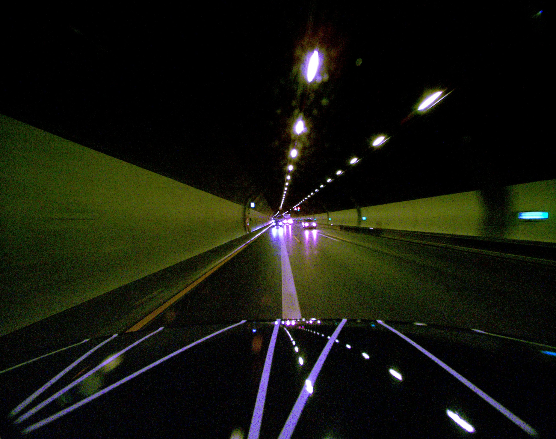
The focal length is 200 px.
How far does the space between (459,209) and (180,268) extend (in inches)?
711

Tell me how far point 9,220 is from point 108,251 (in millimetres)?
1707

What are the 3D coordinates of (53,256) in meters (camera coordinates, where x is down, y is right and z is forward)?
(0.59, -3.89, 3.37)

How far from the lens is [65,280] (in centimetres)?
347

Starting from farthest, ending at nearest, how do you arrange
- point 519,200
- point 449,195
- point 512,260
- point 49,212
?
1. point 449,195
2. point 519,200
3. point 512,260
4. point 49,212

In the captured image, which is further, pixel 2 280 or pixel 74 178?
pixel 74 178

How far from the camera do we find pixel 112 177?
453 cm

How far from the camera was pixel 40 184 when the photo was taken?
3.22m

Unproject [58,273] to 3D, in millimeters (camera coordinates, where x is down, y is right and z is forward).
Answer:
(894, -3808, 3378)

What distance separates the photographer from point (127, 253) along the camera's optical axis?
494 centimetres

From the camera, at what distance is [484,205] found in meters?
12.2

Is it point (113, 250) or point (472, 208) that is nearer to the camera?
point (113, 250)

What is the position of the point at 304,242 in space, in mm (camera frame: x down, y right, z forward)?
(1418, 1709, 13392)

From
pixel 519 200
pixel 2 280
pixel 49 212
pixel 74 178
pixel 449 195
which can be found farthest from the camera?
pixel 449 195

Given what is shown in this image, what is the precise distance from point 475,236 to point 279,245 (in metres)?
12.4

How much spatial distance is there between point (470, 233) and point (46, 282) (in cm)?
1928

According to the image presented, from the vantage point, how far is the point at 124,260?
4816 millimetres

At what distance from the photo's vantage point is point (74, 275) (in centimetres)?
362

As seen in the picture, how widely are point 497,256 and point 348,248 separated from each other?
5.20 metres

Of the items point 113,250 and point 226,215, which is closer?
point 113,250

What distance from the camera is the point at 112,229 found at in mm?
4615

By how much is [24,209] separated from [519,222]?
18.4 m

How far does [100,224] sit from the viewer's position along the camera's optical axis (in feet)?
14.1
